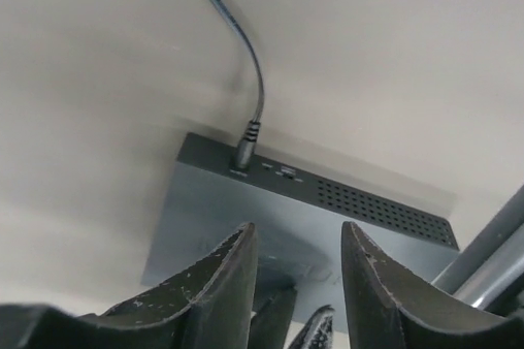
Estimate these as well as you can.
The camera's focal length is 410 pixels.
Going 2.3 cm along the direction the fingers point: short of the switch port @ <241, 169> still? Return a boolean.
True
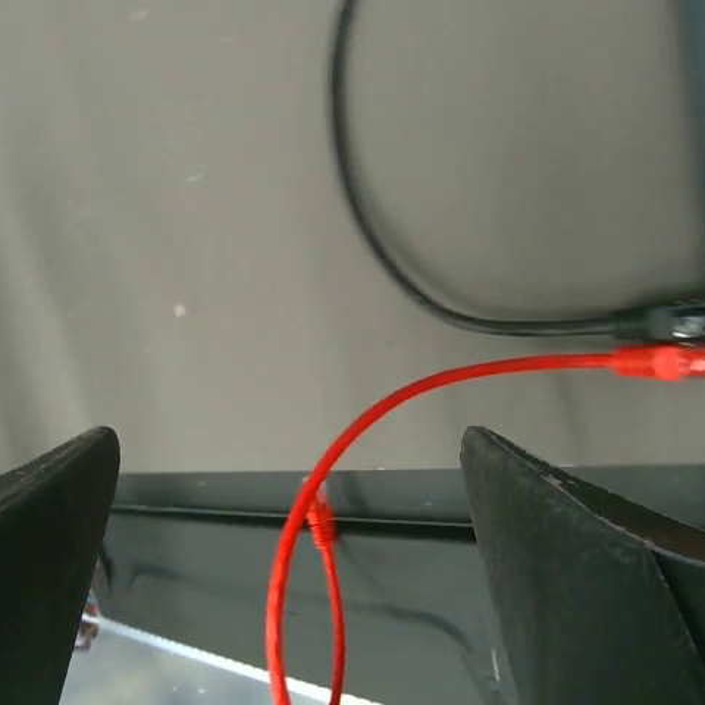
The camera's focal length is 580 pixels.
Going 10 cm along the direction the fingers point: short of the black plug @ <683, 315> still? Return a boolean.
False
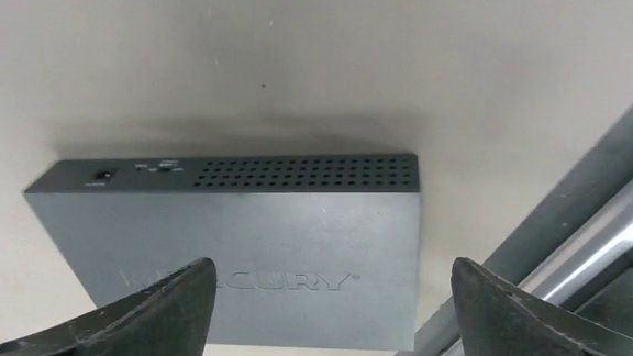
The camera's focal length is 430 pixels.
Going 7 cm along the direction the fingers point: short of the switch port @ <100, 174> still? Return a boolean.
False
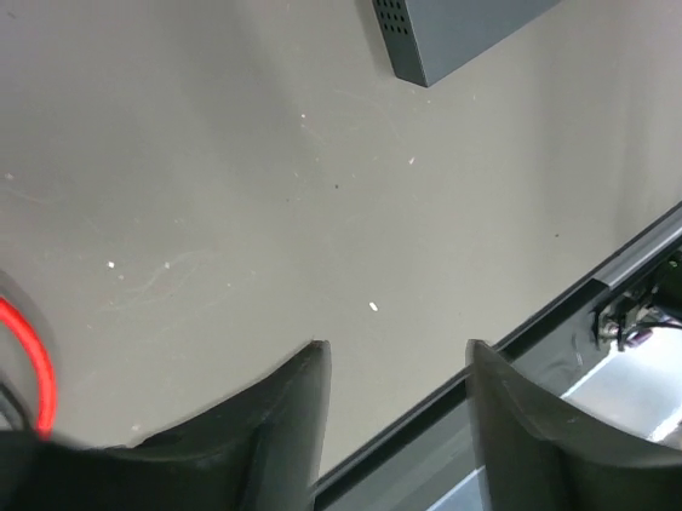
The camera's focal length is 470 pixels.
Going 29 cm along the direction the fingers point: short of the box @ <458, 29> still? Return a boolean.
False
